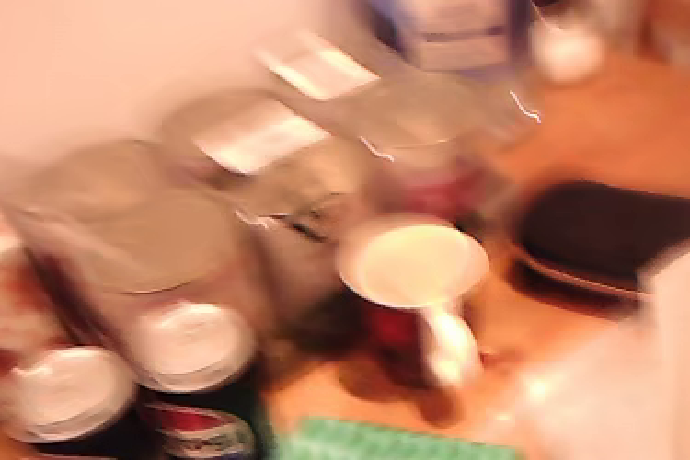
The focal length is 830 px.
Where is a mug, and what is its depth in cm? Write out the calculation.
Pixel: (414, 267)
Endpoints: (414, 216), (414, 385)
Size in pixels = 385 - 216 = 169 px
Physical size ≈ 11.4 cm
Distance = focal length · physical size / size in pixels = 830 · 11.4 / 169 = 56.0 cm
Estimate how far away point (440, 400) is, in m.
0.538
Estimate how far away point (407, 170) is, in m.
0.556
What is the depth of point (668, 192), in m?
0.663
